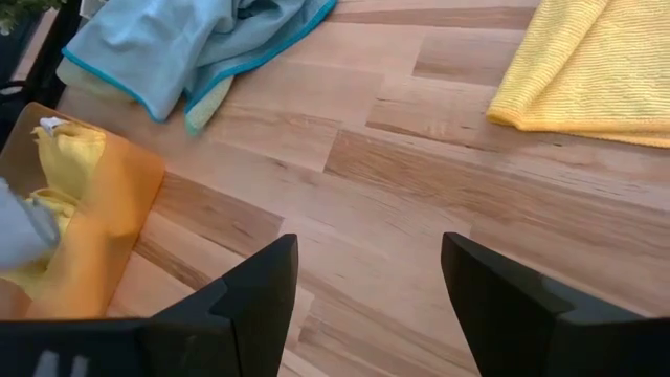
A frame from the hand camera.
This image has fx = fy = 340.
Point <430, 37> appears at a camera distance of ten inches.
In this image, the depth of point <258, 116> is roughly thirteen inches.
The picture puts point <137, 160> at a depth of thirteen inches.
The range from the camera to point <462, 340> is eight inches.
